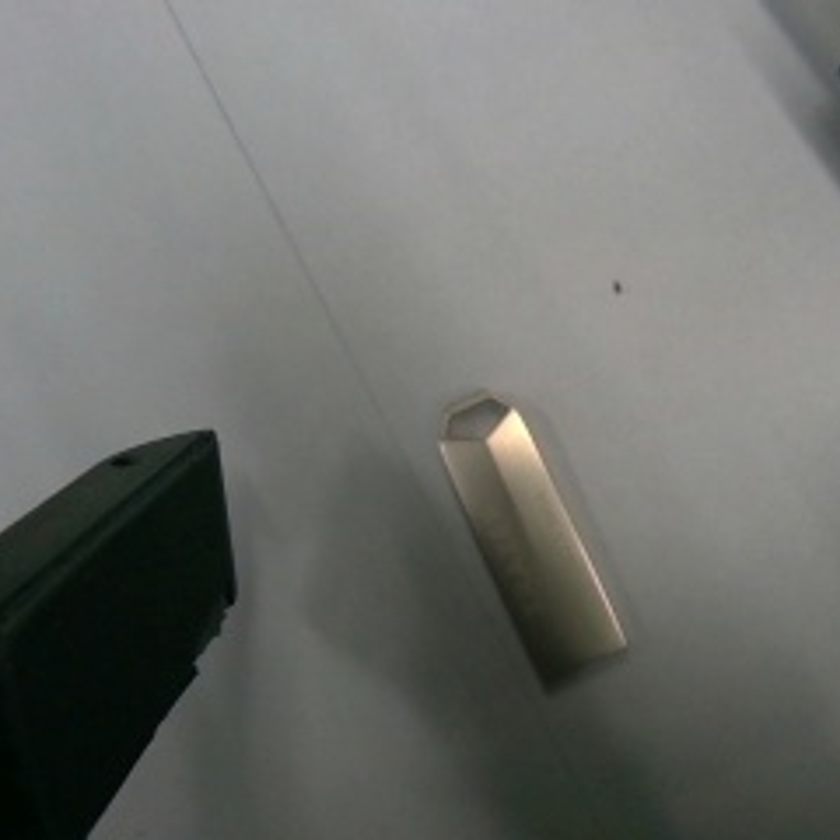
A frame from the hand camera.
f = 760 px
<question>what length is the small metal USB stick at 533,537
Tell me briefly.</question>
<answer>Approximately 3.9 centimetres.</answer>
